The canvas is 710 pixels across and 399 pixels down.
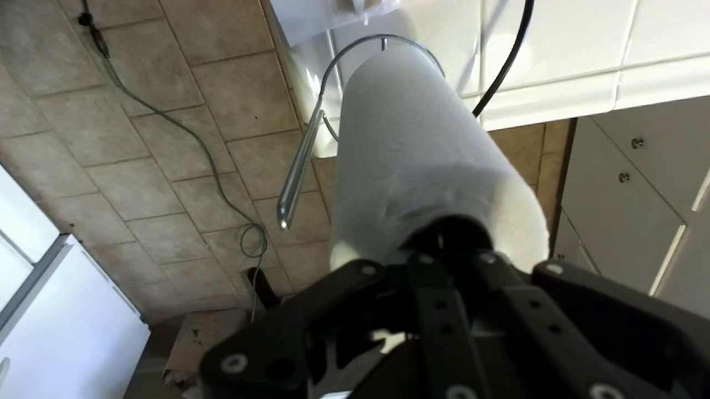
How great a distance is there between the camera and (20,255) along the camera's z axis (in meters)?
1.696

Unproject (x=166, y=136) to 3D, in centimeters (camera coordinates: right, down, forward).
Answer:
(-73.3, -25.0, 156.0)

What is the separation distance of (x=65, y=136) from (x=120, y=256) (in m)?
0.681

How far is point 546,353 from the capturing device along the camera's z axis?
0.263 feet

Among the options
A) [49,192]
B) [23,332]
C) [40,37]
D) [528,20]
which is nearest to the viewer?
[528,20]

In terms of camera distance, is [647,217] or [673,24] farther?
[647,217]

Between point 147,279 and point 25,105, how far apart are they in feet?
3.244

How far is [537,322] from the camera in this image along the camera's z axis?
9.1 centimetres

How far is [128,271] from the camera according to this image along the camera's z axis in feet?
6.805

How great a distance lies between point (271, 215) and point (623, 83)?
153.7 centimetres

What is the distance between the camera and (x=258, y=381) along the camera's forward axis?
0.083 metres

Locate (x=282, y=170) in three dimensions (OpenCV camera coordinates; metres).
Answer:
(-0.308, -0.123, 1.661)

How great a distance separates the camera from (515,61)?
0.435 metres

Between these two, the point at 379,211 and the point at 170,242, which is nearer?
the point at 379,211

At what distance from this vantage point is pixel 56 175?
1688 millimetres

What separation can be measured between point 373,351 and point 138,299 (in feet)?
8.092

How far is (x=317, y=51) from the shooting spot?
0.423 m

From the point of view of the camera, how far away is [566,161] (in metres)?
1.634

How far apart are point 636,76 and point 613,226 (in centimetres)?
105.9

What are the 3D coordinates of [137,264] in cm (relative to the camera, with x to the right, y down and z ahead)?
(-110.4, 31.8, 203.5)

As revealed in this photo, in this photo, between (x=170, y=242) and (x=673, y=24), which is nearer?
(x=673, y=24)

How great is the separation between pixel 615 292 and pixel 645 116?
1.230 metres

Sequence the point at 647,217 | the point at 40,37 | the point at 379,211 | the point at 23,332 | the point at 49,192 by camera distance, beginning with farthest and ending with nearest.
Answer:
1. the point at 49,192
2. the point at 23,332
3. the point at 40,37
4. the point at 647,217
5. the point at 379,211
